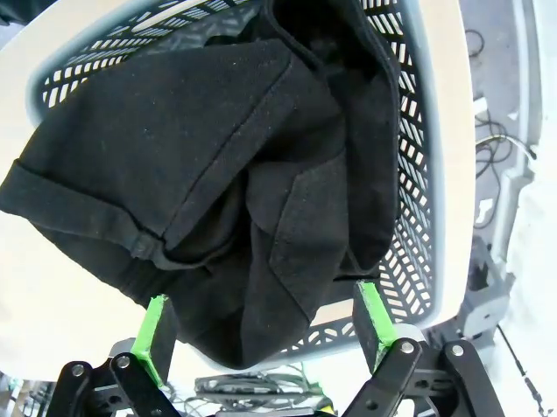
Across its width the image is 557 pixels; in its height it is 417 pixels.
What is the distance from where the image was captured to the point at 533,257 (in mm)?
1287

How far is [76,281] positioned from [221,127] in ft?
1.266

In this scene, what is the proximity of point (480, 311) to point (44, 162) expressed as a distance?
1642mm

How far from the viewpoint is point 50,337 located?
463 mm

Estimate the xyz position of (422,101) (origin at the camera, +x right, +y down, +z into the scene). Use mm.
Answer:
(81, -61, 161)

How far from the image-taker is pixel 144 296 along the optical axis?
7.71 inches

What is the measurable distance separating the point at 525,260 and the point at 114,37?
1949mm

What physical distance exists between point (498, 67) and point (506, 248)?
1.049 m

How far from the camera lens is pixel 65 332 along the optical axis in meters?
0.453

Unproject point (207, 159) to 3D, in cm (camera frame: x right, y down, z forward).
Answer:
(-3.3, -2.3, 14.4)

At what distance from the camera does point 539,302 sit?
1.282 meters

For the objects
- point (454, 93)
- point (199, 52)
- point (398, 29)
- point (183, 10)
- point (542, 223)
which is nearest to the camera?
point (199, 52)

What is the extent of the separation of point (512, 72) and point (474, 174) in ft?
4.163

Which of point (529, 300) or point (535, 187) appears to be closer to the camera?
point (535, 187)

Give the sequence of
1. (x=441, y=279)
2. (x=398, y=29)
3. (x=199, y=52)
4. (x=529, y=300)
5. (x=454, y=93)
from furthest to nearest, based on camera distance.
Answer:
(x=529, y=300) → (x=454, y=93) → (x=441, y=279) → (x=398, y=29) → (x=199, y=52)

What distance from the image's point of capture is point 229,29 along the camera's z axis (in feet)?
0.772

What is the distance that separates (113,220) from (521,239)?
1.868m

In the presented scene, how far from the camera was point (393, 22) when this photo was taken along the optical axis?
0.151 meters

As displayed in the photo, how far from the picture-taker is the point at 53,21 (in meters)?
0.211

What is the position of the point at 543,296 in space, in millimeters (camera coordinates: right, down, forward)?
(1430, 464, 1235)

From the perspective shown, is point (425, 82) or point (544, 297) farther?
point (544, 297)

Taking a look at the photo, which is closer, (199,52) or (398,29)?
(199,52)

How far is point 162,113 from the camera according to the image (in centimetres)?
13.6
